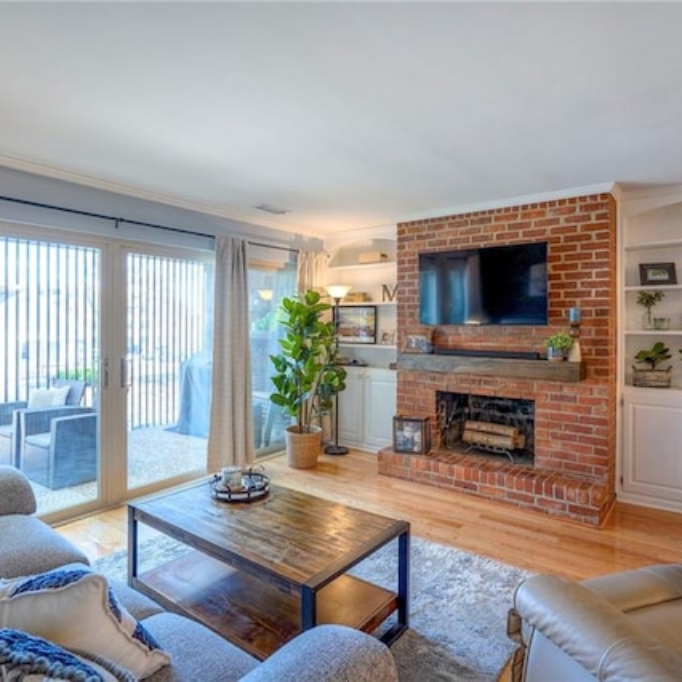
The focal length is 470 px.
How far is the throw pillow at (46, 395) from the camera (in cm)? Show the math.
Edge pixels: (28, 399), (68, 395)
True span ≈ 27.2 cm
Span in pixels = √((68 - 28)² + (399 - 395)²) = 40 px
Distance from the camera = focal length × true span / span in pixels = 470 × 27.2 / 40 = 319.6 cm
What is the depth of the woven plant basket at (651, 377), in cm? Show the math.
Edge pixels: (632, 377), (671, 377)
True span ≈ 30.0 cm
Span in pixels = 671 - 632 = 39 px
Distance from the camera = focal length × true span / span in pixels = 470 × 30.0 / 39 = 361.5 cm
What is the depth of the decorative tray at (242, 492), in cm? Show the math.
Edge pixels: (209, 490), (270, 482)
True span ≈ 31.7 cm
Span in pixels = √((270 - 209)² + (490 - 482)²) = 62 px
Distance from the camera = focal length × true span / span in pixels = 470 × 31.7 / 62 = 240.3 cm
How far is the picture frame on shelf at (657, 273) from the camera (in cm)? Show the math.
Edge pixels: (638, 274), (676, 273)
True span ≈ 29.2 cm
Span in pixels = √((676 - 638)² + (274 - 273)²) = 38 px
Distance from the camera = focal length × true span / span in pixels = 470 × 29.2 / 38 = 361.2 cm
